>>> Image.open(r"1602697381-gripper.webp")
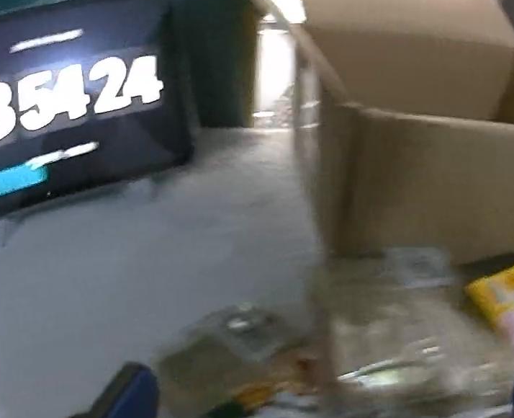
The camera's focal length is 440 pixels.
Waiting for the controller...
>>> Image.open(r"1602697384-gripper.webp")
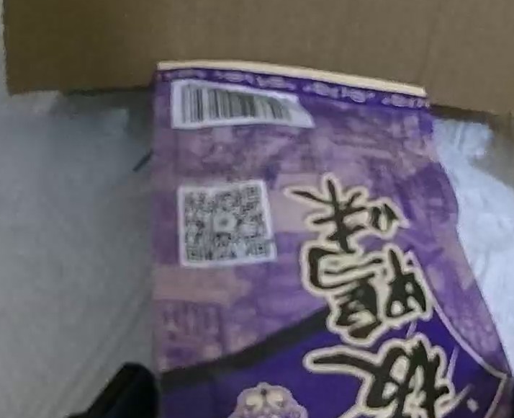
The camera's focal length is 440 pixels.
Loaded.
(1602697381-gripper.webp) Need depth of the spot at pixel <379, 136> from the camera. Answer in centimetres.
Close to 22.2 centimetres.

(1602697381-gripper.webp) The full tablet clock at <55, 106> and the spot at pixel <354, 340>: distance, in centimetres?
30.9 centimetres or so.

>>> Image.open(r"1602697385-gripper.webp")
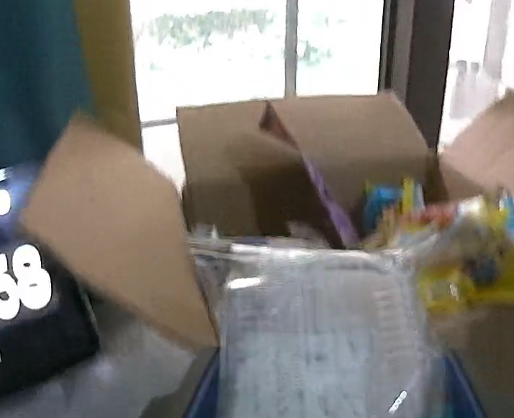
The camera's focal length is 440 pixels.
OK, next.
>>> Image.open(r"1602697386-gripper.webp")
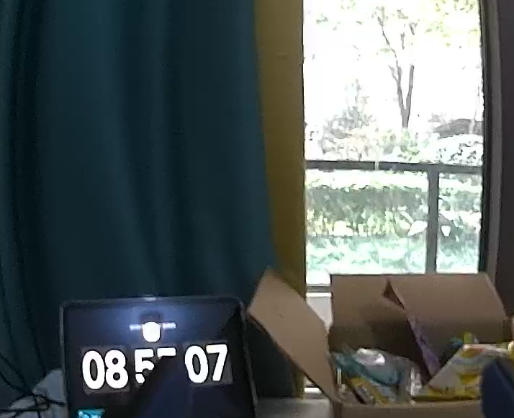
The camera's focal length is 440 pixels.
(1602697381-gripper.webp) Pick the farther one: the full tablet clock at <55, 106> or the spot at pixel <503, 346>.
I'd go with the full tablet clock at <55, 106>.

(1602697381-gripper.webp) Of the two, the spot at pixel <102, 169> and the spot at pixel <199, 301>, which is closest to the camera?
The spot at pixel <199, 301> sits closer.

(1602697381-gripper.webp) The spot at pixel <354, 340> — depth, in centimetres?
Around 18.8 centimetres.

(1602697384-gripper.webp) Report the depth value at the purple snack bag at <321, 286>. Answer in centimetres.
It's about 11.0 centimetres away.

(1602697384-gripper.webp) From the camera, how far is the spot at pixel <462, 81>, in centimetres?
Roughly 16.8 centimetres.

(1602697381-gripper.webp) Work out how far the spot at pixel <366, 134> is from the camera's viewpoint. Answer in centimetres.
I'd estimate 22.3 centimetres.

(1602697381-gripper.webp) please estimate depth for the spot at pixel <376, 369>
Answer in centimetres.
The depth is 17.3 centimetres.

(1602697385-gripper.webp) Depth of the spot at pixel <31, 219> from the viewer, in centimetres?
Approximately 17.1 centimetres.

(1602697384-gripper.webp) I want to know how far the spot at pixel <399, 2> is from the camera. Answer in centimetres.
About 14.9 centimetres from the camera.

